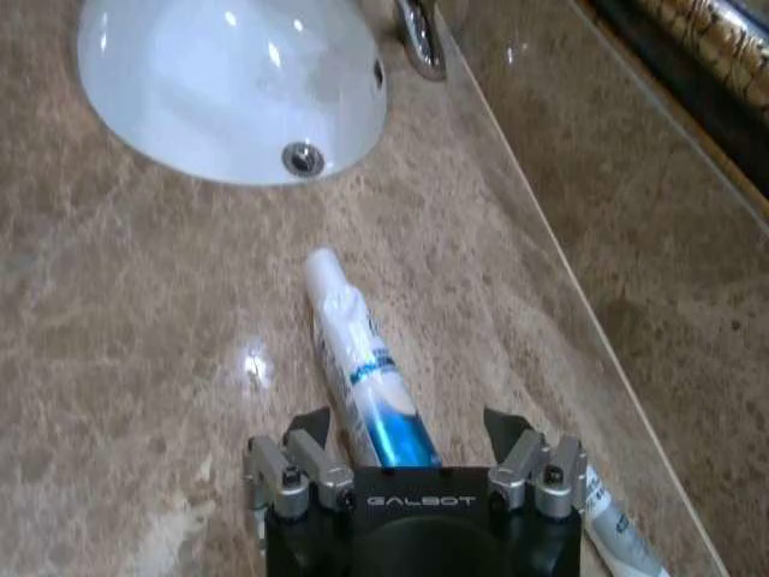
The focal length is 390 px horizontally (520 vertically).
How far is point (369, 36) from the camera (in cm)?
55.6
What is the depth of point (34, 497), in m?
0.18
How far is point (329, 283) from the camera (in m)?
0.25
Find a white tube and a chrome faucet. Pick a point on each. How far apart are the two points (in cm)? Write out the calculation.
White tube: pixel (359, 360), depth ~ 22.6 cm
Chrome faucet: pixel (415, 36), depth ~ 49.5 cm
Gap in the image plane ~ 28.1 cm
Depth gap = 49.5 - 22.6 = 26.9 cm
Total distance = sqrt(gap in the image plane**2 + depth gap**2) = sqrt(28.1**2 + 26.9**2) = 38.9 cm
